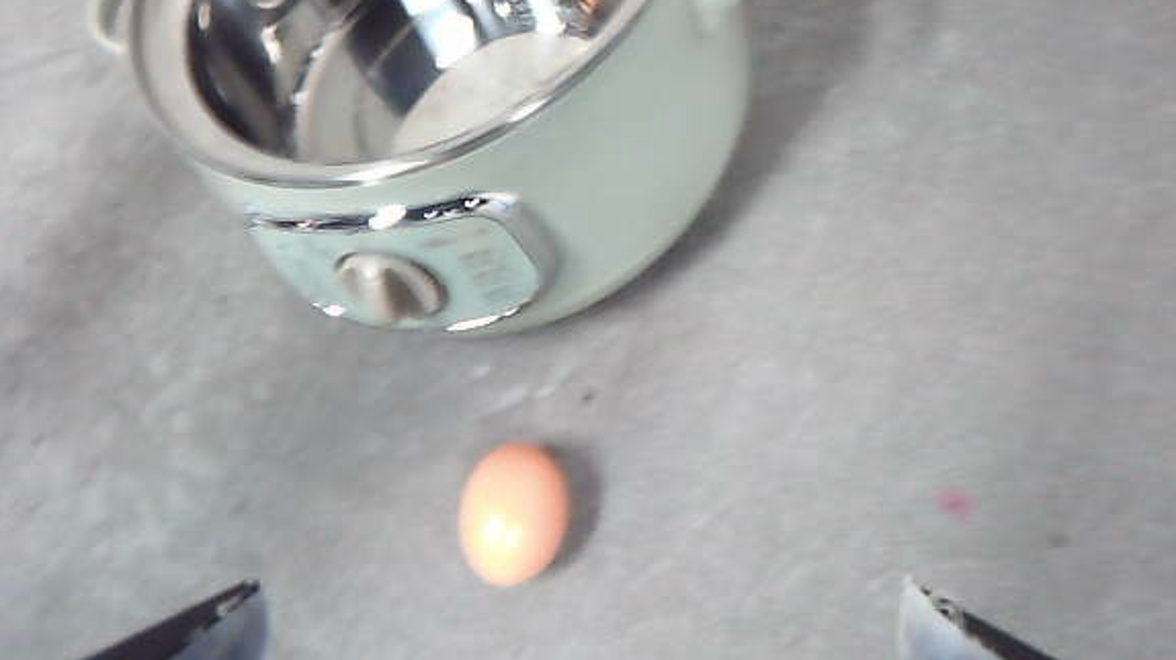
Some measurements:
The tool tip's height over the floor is 9.2 inches.
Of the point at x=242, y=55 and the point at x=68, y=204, the point at x=68, y=204 is lower.
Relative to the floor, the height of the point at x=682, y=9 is 4.7 inches.
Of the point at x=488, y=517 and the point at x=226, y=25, the point at x=226, y=25 is higher.
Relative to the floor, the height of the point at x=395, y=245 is 4.2 inches.
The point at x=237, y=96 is 3.9 inches above the floor.
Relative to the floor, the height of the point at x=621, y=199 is 2.9 inches.
